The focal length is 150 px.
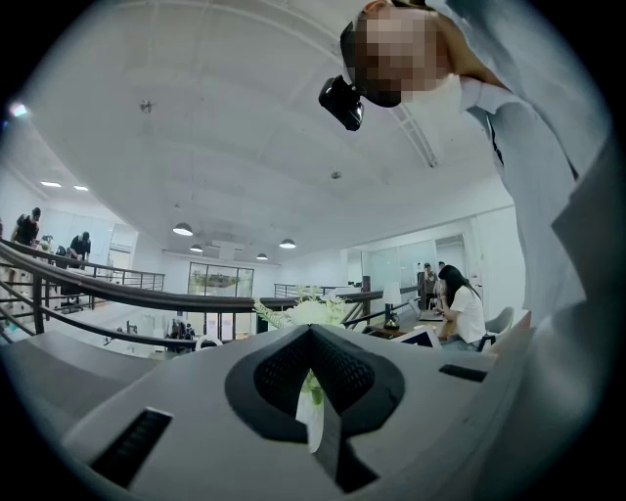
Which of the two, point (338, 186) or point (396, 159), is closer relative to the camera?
point (396, 159)

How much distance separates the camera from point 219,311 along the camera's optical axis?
62.0 centimetres

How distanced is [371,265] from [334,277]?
5.577 ft

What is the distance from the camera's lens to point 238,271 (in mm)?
6447

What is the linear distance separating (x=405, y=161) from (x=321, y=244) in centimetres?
347.4

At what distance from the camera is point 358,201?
393.1 cm

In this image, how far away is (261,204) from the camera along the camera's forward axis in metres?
4.441

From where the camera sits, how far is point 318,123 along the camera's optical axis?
2.055 meters

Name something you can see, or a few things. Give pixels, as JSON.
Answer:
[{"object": "flowers", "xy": [308, 312]}]

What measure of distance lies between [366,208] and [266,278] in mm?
5360

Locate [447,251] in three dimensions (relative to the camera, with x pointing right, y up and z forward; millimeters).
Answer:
(4285, -74, 3714)

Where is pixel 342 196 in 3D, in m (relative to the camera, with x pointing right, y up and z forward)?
(0.893, 1.589, 4.169)

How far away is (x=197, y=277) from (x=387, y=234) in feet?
26.106

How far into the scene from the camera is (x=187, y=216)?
15.261 ft

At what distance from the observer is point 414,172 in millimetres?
2695

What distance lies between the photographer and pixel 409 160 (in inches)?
101.31

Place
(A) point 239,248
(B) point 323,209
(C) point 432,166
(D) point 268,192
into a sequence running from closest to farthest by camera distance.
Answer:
(C) point 432,166 → (D) point 268,192 → (B) point 323,209 → (A) point 239,248

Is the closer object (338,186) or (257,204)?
(338,186)
